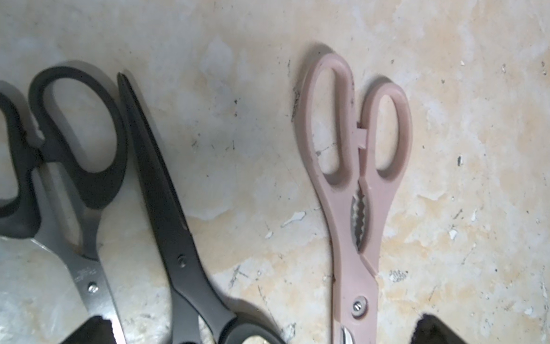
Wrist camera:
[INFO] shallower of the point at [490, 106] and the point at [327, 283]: the point at [327, 283]
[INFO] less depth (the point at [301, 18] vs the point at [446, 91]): the point at [301, 18]
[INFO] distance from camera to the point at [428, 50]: 20 centimeters
